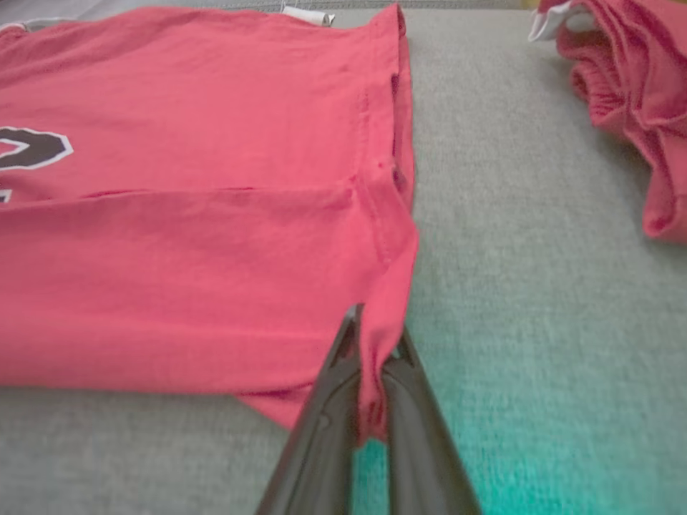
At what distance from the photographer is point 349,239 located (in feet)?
0.36

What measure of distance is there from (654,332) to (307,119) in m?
0.14

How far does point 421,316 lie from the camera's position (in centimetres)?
10.1

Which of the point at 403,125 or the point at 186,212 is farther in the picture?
the point at 403,125

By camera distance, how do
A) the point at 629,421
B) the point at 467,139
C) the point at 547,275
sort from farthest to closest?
the point at 467,139, the point at 547,275, the point at 629,421

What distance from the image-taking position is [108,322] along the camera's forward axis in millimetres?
100

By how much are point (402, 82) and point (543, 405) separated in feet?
0.50

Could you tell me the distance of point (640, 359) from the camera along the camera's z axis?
8.7cm

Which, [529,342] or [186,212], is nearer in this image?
[529,342]

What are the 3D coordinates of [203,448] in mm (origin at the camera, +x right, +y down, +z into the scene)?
(-33, 45, 81)

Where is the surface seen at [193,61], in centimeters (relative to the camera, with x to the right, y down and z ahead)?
(-7.5, -9.8, 18.9)

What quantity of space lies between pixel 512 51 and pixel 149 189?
0.20 m

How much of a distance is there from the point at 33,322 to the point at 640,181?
206mm

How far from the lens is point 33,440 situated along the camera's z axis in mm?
86

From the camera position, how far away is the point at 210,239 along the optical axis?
11.5 cm

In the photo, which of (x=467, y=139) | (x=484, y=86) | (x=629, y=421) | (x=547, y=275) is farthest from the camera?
(x=484, y=86)

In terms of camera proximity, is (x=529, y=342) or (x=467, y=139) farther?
(x=467, y=139)

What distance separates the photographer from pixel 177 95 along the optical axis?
6.69 inches

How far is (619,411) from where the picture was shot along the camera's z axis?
0.08m

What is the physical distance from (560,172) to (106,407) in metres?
0.17

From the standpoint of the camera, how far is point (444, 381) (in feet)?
0.29

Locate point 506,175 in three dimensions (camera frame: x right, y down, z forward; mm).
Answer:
(62, -31, 134)

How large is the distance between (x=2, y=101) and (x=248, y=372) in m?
0.20
